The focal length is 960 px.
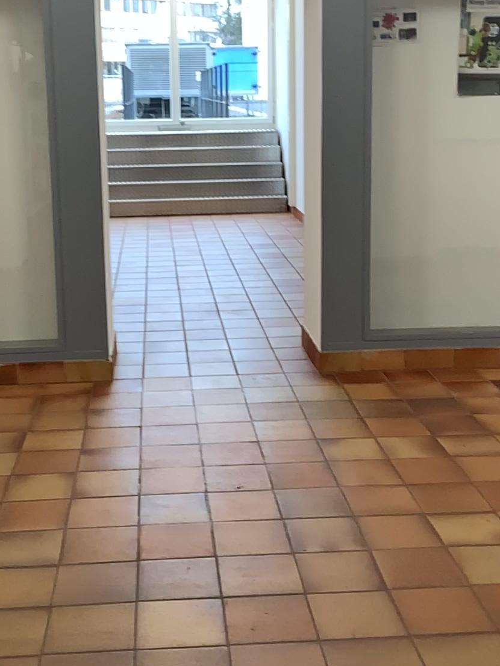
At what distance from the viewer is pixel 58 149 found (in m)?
4.78

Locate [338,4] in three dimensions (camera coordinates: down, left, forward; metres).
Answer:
(-1.69, -0.46, 4.82)

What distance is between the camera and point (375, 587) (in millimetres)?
3011

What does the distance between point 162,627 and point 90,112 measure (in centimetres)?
281

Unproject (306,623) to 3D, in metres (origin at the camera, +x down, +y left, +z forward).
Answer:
(0.81, -0.16, 2.82)

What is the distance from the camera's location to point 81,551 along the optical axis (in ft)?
10.6

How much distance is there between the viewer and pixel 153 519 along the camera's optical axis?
11.4 ft

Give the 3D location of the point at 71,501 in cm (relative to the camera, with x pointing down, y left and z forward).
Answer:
(62, 65, 360)

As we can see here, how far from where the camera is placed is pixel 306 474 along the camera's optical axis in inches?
151

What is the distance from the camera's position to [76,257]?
492cm

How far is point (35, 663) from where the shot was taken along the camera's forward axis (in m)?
2.62

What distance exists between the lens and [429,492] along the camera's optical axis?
366 cm

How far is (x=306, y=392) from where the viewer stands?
15.7 feet
